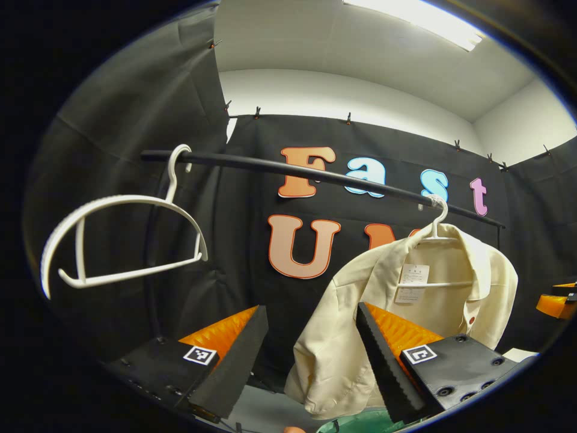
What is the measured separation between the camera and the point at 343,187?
32.68 inches

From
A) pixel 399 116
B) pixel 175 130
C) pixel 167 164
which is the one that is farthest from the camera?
pixel 399 116

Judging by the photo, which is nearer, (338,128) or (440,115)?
(338,128)

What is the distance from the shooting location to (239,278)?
2.663ft

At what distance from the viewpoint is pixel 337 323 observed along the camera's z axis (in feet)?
1.005

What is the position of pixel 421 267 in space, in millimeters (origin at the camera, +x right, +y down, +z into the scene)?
(242, 109, 280)

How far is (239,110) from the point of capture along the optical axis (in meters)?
1.101

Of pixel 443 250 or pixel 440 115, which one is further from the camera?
pixel 440 115

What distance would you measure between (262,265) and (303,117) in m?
0.959

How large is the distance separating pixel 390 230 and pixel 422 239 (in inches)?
19.68

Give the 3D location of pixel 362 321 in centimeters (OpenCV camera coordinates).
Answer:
(5.2, 8.9, 11.5)

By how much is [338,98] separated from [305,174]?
1726mm

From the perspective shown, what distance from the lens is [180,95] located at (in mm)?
427

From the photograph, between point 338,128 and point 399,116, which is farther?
point 399,116

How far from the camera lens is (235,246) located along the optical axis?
0.832m

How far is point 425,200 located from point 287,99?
1.653 metres

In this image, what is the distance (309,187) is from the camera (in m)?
0.838

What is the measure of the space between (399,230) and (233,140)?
1012 millimetres

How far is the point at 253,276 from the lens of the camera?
0.817m

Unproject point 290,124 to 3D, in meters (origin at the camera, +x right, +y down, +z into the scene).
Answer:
(-0.006, -0.608, 1.002)

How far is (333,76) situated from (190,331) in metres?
2.616

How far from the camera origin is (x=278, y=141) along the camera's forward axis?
3.150 feet

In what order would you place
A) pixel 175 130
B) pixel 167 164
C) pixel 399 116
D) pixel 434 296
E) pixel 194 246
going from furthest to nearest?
pixel 399 116 > pixel 194 246 > pixel 175 130 > pixel 434 296 > pixel 167 164
